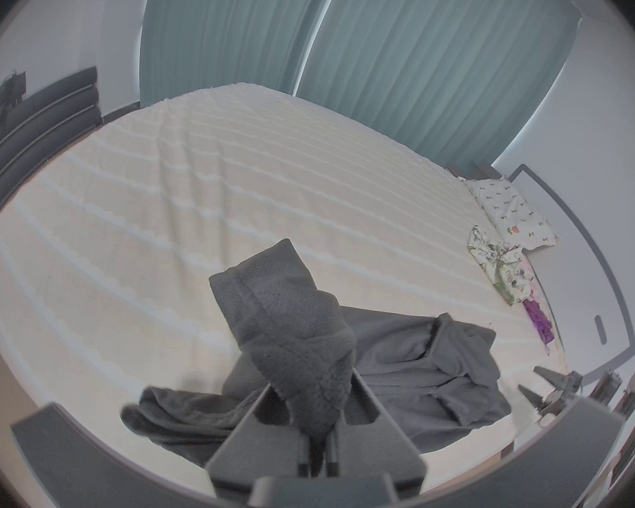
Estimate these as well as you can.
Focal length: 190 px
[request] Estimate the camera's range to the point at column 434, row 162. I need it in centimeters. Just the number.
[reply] 140.8
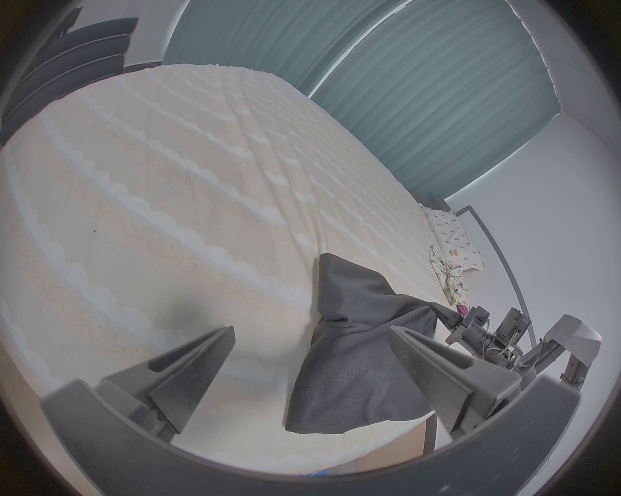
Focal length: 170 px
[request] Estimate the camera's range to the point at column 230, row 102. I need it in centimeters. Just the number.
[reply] 25.8
